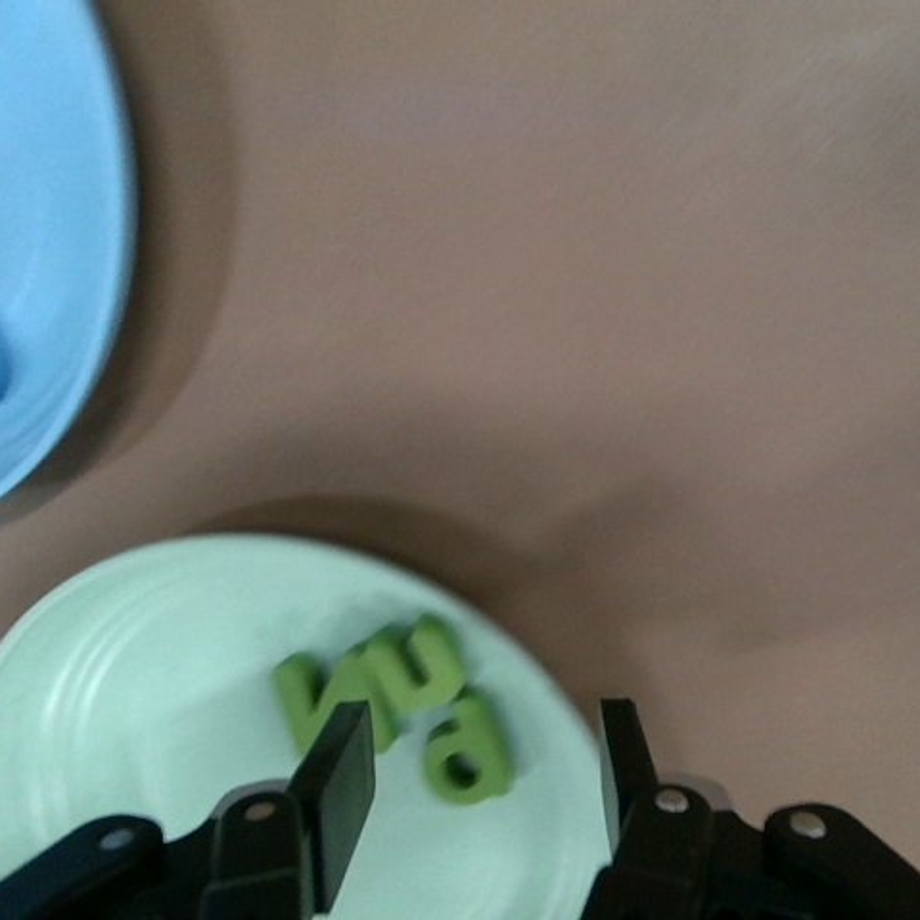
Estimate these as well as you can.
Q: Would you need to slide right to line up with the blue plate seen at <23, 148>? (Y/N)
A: N
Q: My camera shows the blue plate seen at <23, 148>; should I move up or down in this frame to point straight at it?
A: up
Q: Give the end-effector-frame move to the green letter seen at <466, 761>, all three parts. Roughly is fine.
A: 1 centimetre to the left, 3 centimetres down, 5 centimetres forward
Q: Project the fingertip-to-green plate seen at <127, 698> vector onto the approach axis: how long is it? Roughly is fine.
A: approximately 6 centimetres
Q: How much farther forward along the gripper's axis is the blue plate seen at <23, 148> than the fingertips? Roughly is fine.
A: approximately 4 centimetres
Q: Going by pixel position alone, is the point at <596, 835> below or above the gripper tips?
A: below
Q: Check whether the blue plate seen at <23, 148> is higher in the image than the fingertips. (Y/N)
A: Y
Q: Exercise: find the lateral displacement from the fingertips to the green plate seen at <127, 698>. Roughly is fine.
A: 11 centimetres to the left
